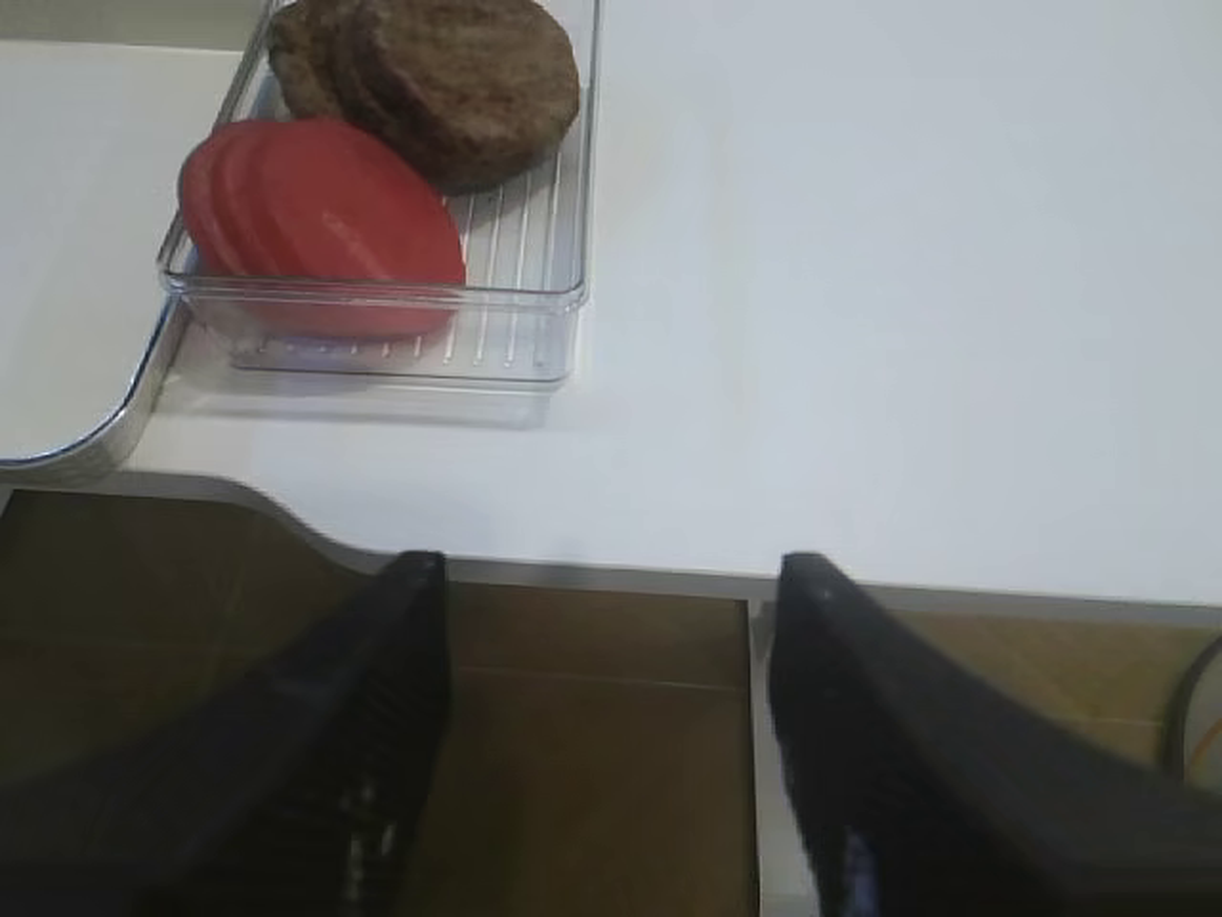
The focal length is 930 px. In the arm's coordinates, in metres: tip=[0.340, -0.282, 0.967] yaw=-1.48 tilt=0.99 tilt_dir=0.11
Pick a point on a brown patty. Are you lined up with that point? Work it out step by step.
Brown patty: at (472, 77)
Going straight down, the gripper lands at: (625, 857)
Offset right in the image ≈ -0.058 m
Offset up in the image ≈ 0.269 m
Image right, in the arm's axes = (cos(yaw), sin(yaw)) = (cos(-1.48), sin(-1.48)) = (0.091, -0.996)
Image up, in the arm's axes = (-sin(yaw), cos(yaw)) = (0.996, 0.091)
Move = offset right × image right + offset up × image up = -0.058 × (0.091, -0.996) + 0.269 × (0.996, 0.091) = (0.263, 0.082) m
New position = tip + move = (0.340, -0.282) + (0.263, 0.082) = (0.603, -0.200) m
Length of the move = √(0.263² + 0.082²) = 0.275 m
Lined up (within 0.02 m)? 0.275 ≥ 0.02, so no
